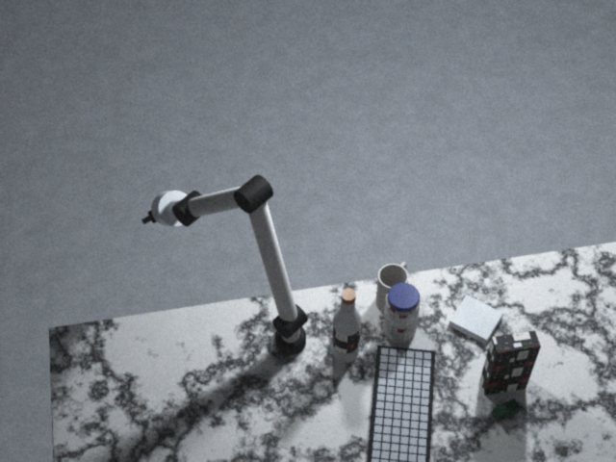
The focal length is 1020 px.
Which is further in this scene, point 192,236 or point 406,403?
point 192,236

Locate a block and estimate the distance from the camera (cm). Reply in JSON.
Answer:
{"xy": [505, 410], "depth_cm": 217.3}

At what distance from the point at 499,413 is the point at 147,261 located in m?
1.57

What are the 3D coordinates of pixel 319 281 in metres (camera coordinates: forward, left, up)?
(3.341, -0.036, -0.166)

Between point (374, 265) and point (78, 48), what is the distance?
60.24 inches

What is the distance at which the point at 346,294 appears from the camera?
6.924ft

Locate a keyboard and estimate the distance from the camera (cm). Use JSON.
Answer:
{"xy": [401, 405], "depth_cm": 219.7}

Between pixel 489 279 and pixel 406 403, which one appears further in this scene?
pixel 489 279

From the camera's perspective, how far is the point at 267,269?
2.10 meters

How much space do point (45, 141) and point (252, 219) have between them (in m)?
1.93

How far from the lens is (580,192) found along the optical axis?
356.7cm

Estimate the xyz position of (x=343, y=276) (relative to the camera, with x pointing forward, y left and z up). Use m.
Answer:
(3.353, -0.116, -0.150)

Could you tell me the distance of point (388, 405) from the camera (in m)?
2.19

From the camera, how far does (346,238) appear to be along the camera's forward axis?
3447 millimetres

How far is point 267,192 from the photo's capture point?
1.97 meters

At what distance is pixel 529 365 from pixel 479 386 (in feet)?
0.46

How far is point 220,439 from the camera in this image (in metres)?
2.17

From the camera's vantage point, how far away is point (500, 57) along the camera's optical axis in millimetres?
3974
